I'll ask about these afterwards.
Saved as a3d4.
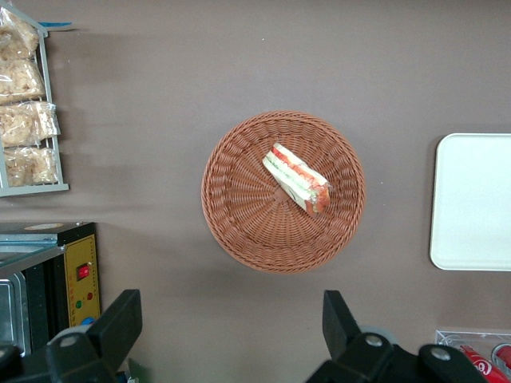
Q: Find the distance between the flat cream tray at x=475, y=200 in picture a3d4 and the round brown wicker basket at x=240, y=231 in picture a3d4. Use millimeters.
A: 456
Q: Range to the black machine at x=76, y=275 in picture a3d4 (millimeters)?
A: 549
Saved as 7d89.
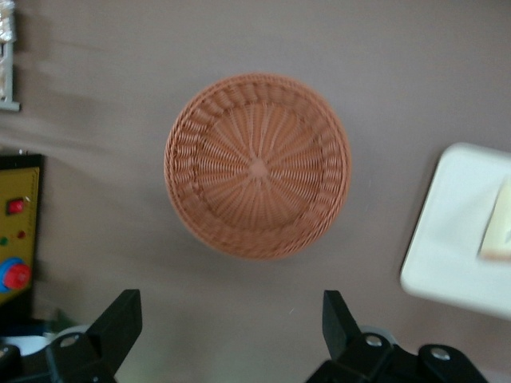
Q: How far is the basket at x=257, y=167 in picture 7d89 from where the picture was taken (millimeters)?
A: 525
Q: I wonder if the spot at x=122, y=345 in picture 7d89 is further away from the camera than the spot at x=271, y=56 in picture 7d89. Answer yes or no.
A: No.
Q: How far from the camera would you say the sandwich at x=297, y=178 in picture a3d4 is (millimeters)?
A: 499
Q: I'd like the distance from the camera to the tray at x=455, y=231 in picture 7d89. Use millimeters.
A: 537
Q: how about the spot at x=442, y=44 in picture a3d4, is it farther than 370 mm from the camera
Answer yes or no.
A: Yes.
